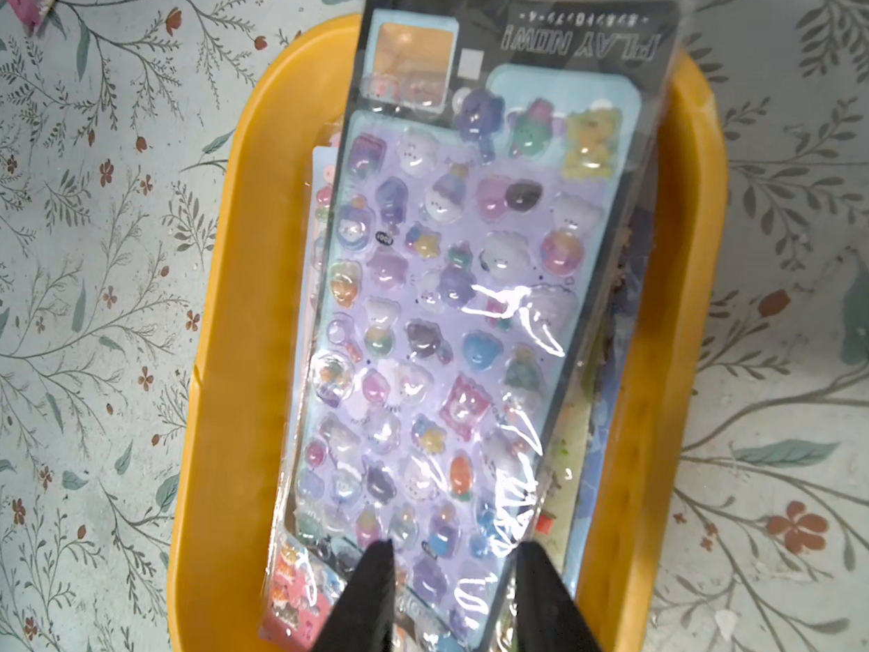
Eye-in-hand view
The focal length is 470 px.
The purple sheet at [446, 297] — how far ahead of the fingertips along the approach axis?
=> 66 mm
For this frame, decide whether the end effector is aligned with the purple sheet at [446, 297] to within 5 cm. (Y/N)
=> Y
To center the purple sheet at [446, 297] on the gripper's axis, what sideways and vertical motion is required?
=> left 5 mm, then up 25 mm
